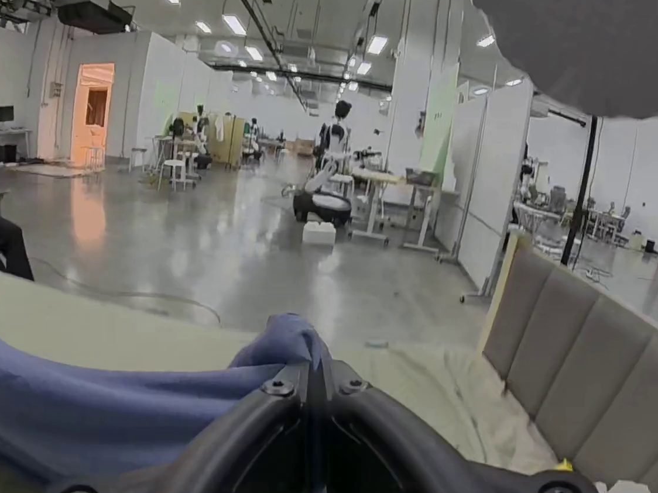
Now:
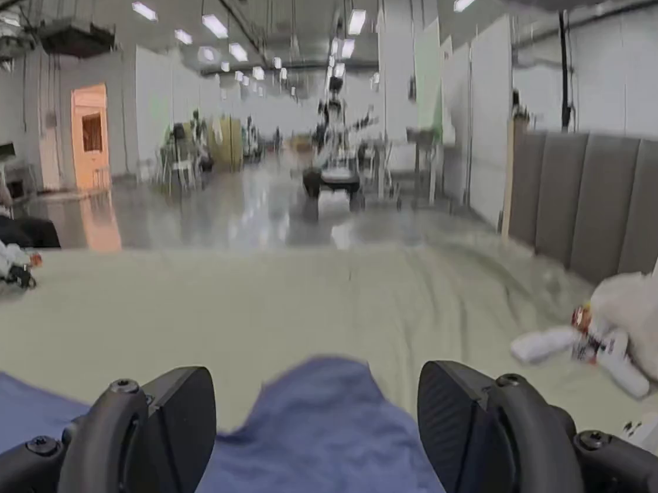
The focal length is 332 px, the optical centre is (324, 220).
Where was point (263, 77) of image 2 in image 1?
[276, 79]
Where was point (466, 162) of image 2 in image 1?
[462, 214]
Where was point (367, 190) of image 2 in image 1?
[357, 221]
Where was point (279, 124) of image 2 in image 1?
[284, 128]
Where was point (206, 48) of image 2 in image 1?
[224, 42]
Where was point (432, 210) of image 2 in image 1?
[419, 253]
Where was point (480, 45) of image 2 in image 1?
[498, 98]
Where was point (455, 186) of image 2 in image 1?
[447, 235]
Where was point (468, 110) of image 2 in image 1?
[474, 159]
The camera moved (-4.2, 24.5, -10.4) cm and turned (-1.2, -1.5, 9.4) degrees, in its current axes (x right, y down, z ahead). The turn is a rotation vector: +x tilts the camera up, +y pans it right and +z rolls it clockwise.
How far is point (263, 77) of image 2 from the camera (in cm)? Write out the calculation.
Match in image 1: (276, 79)
Lens distortion: too large to triangulate
Estimated depth ≈ 676.2 cm
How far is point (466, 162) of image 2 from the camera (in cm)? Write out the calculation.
Match in image 1: (462, 214)
Lens distortion: too large to triangulate
Estimated depth ≈ 328.4 cm
